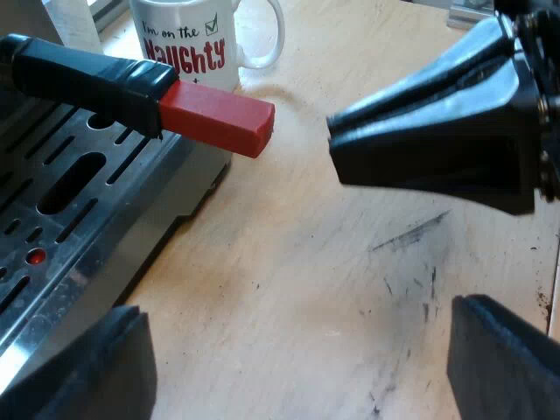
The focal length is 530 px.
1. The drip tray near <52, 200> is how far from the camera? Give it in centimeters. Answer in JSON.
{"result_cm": 32.5}
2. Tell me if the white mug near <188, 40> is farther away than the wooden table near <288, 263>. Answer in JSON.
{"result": true}
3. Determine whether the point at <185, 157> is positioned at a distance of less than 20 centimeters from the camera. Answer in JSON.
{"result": false}
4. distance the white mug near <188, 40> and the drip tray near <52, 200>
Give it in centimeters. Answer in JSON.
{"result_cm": 17.2}
